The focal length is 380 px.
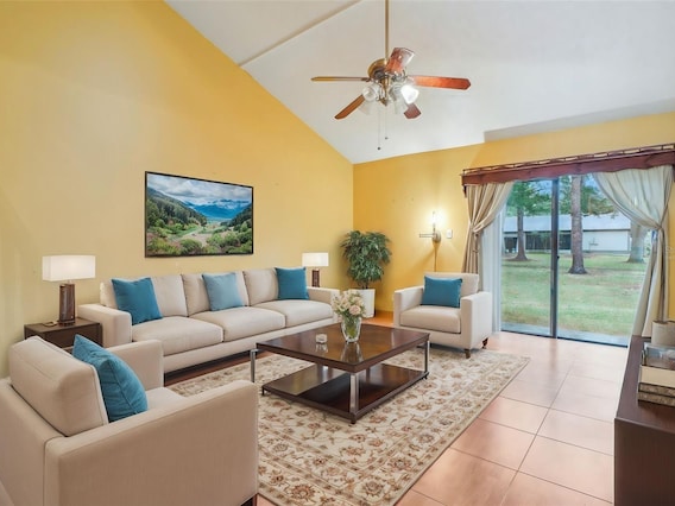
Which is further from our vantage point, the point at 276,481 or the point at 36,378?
the point at 276,481

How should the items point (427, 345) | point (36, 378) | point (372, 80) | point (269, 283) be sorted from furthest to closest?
point (269, 283)
point (427, 345)
point (372, 80)
point (36, 378)

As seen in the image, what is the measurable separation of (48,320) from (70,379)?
9.55 ft

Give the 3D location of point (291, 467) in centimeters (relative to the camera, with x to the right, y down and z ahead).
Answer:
(-26, 123, 217)

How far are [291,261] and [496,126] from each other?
11.5 feet

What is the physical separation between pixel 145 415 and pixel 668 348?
119 inches

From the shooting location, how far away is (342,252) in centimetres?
693

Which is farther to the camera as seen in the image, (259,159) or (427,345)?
(259,159)

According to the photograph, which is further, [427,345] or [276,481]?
[427,345]

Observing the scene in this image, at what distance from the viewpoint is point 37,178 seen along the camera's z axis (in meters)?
3.43

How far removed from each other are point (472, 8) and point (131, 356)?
4.03m

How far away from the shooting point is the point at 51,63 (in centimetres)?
350

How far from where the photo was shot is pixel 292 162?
5.97 metres

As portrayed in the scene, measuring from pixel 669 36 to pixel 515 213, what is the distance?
2534 millimetres

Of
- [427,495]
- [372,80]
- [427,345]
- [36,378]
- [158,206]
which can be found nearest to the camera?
[36,378]

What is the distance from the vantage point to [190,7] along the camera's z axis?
14.2 ft

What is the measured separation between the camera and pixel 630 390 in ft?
6.29

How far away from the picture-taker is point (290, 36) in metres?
4.42

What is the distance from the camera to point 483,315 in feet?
14.7

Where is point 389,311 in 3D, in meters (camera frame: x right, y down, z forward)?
(0.92, 1.05, 6.82)

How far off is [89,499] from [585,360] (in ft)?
15.2

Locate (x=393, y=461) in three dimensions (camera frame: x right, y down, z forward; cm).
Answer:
(33, 122, 223)

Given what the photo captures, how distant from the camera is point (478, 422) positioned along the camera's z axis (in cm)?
277
